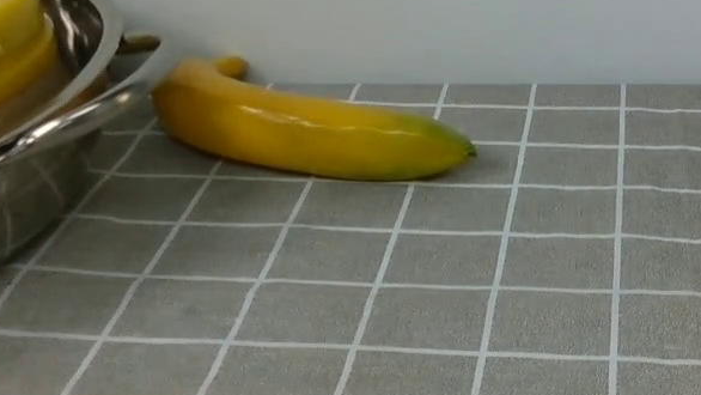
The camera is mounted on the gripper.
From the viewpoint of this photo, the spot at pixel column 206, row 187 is 53.2 cm away.
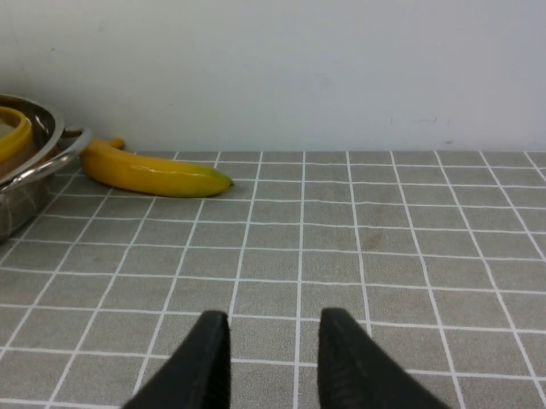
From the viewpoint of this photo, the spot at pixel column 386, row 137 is 58.9 cm away.
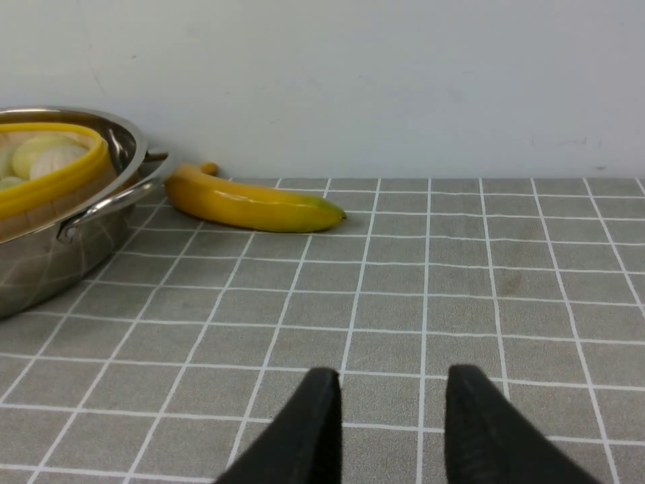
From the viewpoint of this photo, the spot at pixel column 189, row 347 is 40.1 cm away.
